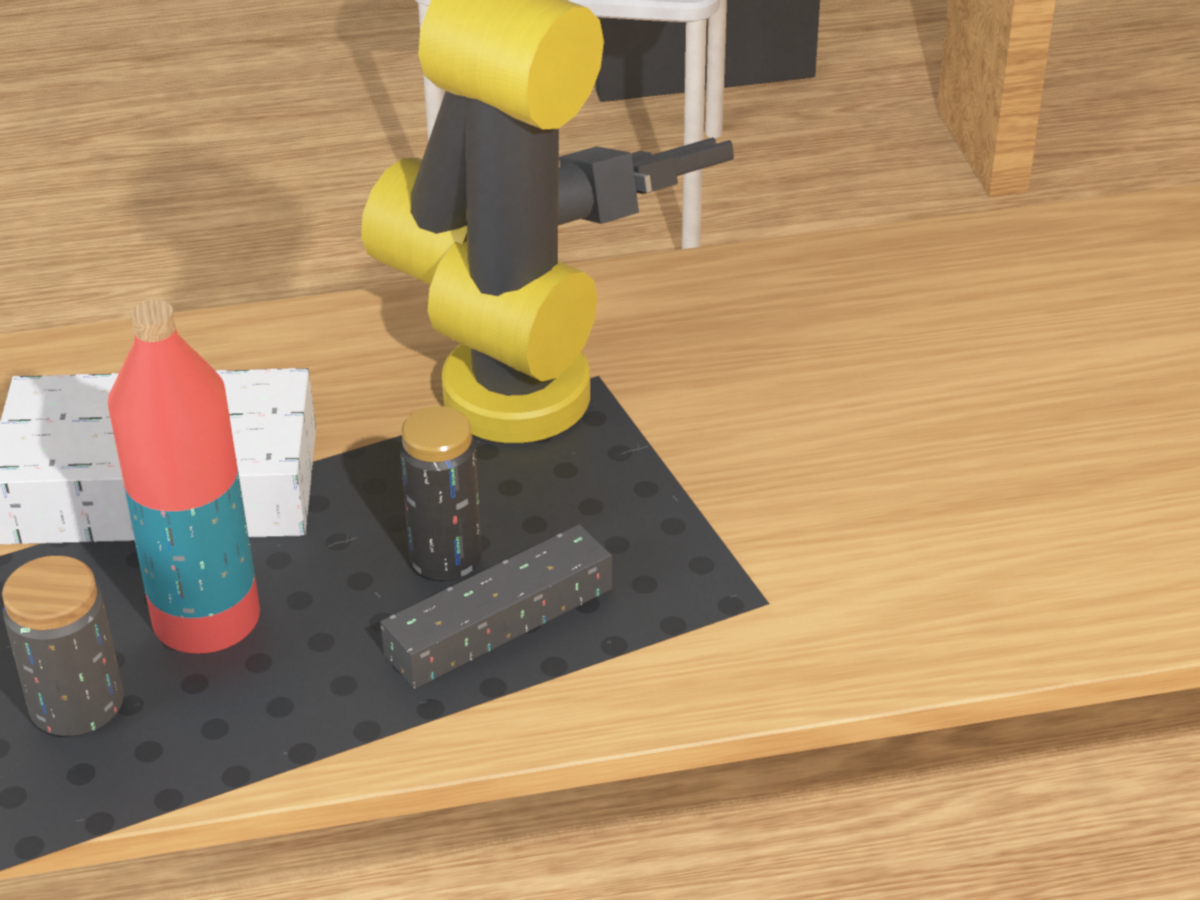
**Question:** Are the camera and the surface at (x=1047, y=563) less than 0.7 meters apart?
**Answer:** No

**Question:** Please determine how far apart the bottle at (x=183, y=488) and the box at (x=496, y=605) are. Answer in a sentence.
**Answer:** Taking depth into account, the bottle at (x=183, y=488) and the box at (x=496, y=605) are 0.27 meters apart.

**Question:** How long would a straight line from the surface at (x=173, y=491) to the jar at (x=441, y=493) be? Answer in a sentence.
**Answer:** A straight line from the surface at (x=173, y=491) to the jar at (x=441, y=493) would be 0.22 meters long.

